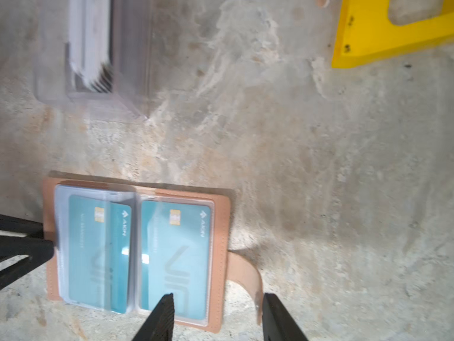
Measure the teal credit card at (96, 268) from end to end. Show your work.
Actual size ≈ 8.6 cm
Endpoints: (95, 307), (100, 200)
Apparent size = √((100 - 95)² + (307 - 200)²) = 107 px
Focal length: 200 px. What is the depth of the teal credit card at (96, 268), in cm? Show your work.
Distance from the camera = focal length · actual size / apparent size = 200 · 8.6 / 107 = 16.1 cm
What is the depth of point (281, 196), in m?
0.145
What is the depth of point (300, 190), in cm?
14.2
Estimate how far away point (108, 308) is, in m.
0.169
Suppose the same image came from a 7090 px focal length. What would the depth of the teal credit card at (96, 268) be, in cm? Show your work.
Distance from the camera = focal length · actual size / apparent size = 7090 · 8.6 / 107 = 569.9 cm
